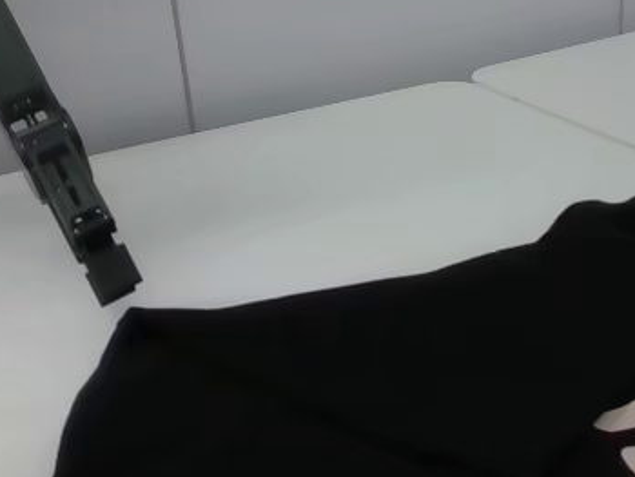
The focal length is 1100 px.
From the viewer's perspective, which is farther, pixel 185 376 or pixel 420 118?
pixel 420 118

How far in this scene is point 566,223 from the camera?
57.4cm

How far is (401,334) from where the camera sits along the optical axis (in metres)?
0.481

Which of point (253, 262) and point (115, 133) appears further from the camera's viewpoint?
point (115, 133)

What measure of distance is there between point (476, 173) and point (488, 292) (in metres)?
0.180

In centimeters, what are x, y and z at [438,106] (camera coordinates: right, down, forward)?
(9.0, -9.8, 80.9)

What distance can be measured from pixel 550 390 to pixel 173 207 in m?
0.305

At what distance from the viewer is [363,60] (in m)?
0.893

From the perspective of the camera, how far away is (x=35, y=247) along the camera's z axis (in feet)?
2.074

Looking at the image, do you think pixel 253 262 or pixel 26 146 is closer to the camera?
pixel 26 146

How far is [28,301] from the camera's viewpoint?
0.567 meters

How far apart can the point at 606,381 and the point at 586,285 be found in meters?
0.081

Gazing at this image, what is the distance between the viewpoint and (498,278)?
52.1 cm

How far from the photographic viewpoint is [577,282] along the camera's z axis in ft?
1.686

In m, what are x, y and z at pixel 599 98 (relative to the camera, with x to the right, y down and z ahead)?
(0.203, -0.101, 0.786)

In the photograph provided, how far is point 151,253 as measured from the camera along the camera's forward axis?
609 millimetres

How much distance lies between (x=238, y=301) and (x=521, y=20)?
0.498 m

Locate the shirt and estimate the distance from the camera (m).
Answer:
(503, 457), 0.399 m
